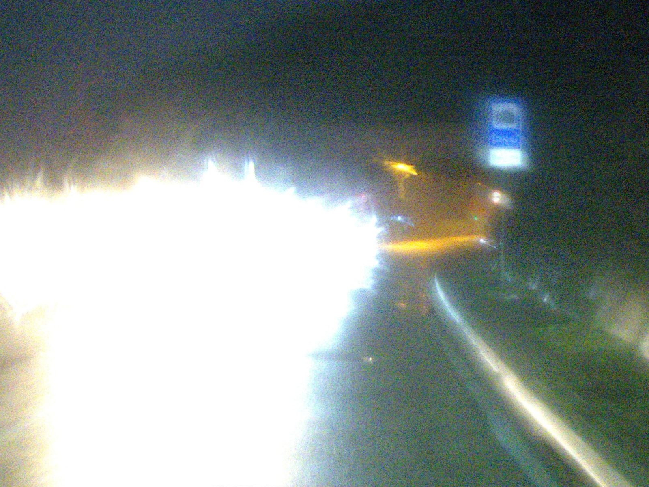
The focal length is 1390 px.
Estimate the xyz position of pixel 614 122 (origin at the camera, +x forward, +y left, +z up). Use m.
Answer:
(21.45, -4.48, 1.85)

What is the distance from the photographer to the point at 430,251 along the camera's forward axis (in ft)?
85.0

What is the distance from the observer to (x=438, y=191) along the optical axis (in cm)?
2589

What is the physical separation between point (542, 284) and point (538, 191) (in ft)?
5.60

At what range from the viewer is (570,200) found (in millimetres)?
25439

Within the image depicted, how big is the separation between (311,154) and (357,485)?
70655 millimetres

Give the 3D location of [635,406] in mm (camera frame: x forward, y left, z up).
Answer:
(10484, -2346, -1218)

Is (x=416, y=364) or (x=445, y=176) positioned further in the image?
(x=445, y=176)

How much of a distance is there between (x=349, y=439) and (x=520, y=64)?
16648 mm

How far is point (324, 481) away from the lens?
26.6 ft

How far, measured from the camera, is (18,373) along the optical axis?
13528mm

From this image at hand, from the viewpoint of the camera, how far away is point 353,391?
40.5 ft

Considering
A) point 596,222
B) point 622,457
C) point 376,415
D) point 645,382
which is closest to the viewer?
point 622,457

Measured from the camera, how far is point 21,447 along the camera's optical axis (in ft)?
30.1

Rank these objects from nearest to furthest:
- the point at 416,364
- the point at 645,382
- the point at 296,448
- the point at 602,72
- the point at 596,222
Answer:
the point at 296,448
the point at 645,382
the point at 416,364
the point at 596,222
the point at 602,72

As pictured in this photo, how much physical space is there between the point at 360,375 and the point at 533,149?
12.7 meters

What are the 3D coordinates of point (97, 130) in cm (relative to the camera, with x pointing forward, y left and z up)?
(7206, 1174, 580)

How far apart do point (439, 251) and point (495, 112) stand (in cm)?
275

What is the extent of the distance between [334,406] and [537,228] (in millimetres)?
14747

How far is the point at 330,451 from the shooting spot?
9203 millimetres

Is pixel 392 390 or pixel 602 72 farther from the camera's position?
pixel 602 72

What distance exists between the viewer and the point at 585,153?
2538cm

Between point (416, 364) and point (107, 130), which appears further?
point (107, 130)
